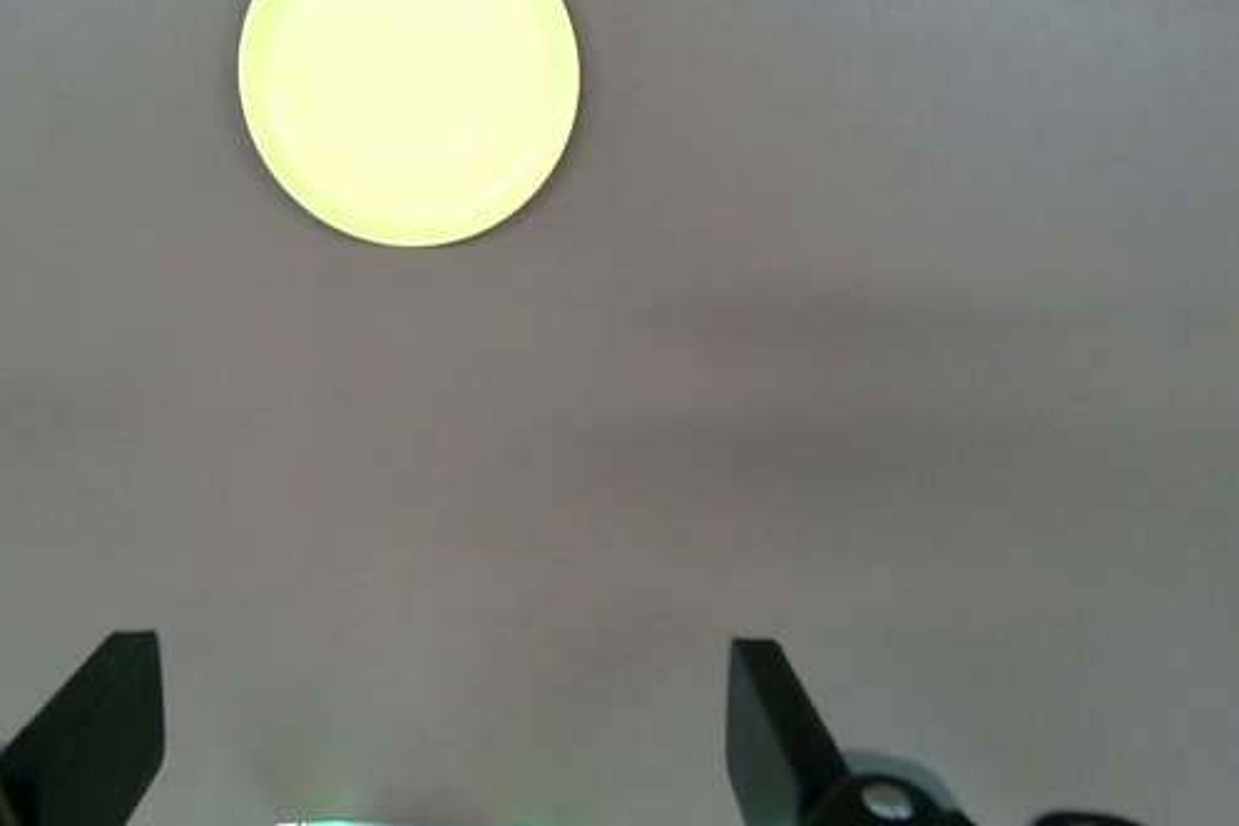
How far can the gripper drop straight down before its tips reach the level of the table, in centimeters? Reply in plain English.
To bring its tips level with the table, the hand must descend 41.6 cm.
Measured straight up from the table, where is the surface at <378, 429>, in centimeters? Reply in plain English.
The surface at <378, 429> is 0.0 cm above the table.
